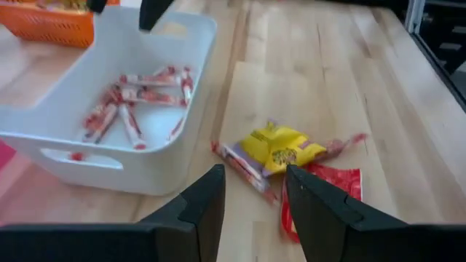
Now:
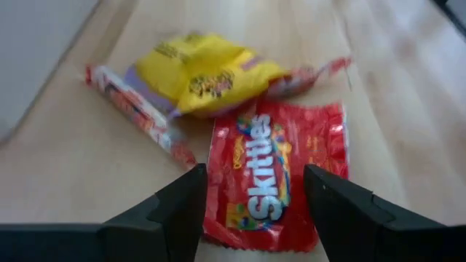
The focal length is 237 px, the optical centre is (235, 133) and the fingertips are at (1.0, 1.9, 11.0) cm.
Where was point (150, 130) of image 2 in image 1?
[252, 181]
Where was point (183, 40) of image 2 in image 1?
[267, 130]
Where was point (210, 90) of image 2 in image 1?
[284, 161]
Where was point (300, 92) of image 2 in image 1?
[333, 157]
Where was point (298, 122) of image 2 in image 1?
[332, 178]
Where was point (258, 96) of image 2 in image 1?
[308, 161]
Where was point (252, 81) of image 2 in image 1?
[306, 156]
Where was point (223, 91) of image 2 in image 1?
[291, 162]
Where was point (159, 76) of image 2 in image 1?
[254, 150]
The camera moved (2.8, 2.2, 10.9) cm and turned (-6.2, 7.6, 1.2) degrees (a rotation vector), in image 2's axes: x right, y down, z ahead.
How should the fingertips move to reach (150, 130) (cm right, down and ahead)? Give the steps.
Match in image 1: (252, 181)
Lens distortion: small
With the camera's turn undone = (252, 181) rotated by (6.2, -7.6, -1.2) degrees = (221, 155)
Shift in x = 221 - 150 = 71 px
Pixels from centre = 221 - 235 = -14 px
Depth = (focal length * move right - pixels from centre * move ahead) / shift = (237 * 2.8 - (-14) * 10.9) / 71 = (663.6 - (-152.6)) / 71 = 816.2 / 71 = 11.5 cm
Right of the camera = (x - centre x) * depth / focal length = (150 - 235) * 11.5 / 237 = -4.1 cm
Down from the camera = (y - centre y) * depth / focal length = (130 - 133) * 11.5 / 237 = -0.1 cm
From the fingertips = (right, down, depth) - fingertips = (-4.1, -0.1, 11.5) - (1.0, 1.9, 11.0) = (-5.1, -2.0, 0.5) cm
Between the fingers? no
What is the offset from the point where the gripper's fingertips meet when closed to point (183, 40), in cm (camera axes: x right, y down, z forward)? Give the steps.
Match in image 1: (267, 130)
Lens distortion: small
With the camera's turn undone = (267, 130) rotated by (6.2, -7.6, -1.2) degrees = (235, 104)
Shift in y = 104 - 40 = 64 px
Pixels from centre = 104 - 133 = -29 px
Depth = (focal length * move down - pixels from centre * move ahead) / shift = (237 * 2.2 - (-29) * 10.9) / 64 = (521.4 - (-316.1)) / 64 = 837.5 / 64 = 13.1 cm
Right of the camera = (x - centre x) * depth / focal length = (183 - 235) * 13.1 / 237 = -2.9 cm
Down from the camera = (y - centre y) * depth / focal length = (40 - 133) * 13.1 / 237 = -5.1 cm
From the fingertips = (right, down, depth) - fingertips = (-2.9, -5.1, 13.1) - (1.0, 1.9, 11.0) = (-3.9, -7.0, 2.1) cm
Between the fingers? no
